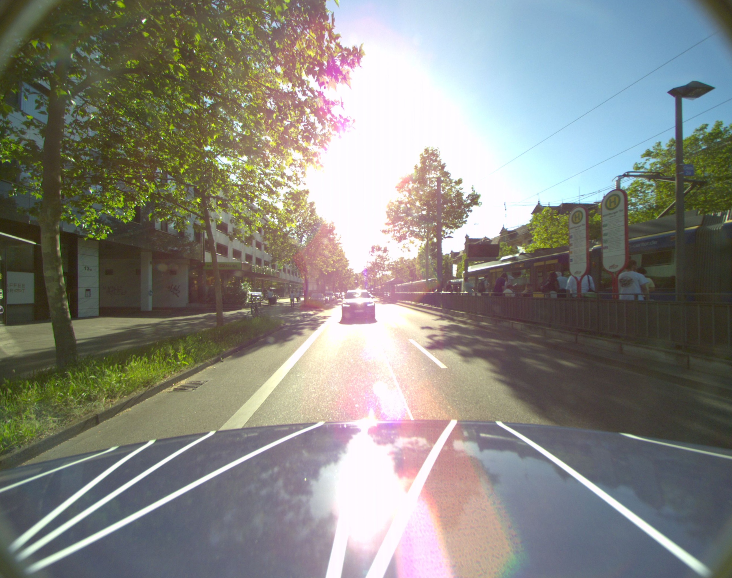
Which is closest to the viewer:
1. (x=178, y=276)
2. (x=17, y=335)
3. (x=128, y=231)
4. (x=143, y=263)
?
(x=17, y=335)

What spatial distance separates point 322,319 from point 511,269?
11468 millimetres

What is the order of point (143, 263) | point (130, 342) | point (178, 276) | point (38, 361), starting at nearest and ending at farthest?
point (38, 361) < point (130, 342) < point (143, 263) < point (178, 276)

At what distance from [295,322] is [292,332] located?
9.96ft

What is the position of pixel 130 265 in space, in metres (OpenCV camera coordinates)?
(-20.14, -2.20, 21.85)

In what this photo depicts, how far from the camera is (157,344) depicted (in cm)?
720

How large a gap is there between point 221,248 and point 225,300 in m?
9.91

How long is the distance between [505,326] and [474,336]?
1099 millimetres

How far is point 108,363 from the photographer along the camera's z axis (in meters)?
5.09

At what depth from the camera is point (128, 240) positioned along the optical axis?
49.4ft

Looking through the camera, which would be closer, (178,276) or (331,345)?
(331,345)

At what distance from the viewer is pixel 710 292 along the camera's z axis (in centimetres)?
650

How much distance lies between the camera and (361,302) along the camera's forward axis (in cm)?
1460

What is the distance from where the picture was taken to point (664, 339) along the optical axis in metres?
4.45

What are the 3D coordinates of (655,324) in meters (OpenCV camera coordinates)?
(5.14, 0.58, 4.59)

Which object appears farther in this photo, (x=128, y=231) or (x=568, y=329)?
(x=128, y=231)

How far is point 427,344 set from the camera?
7.98 meters

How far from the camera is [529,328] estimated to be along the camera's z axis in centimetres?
794

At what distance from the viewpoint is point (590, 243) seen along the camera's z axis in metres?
6.05

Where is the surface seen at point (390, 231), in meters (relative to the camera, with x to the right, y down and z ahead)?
(1.91, -4.94, 21.08)

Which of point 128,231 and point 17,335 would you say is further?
point 128,231

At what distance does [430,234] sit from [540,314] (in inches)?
509

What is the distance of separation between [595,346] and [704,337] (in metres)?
1.71
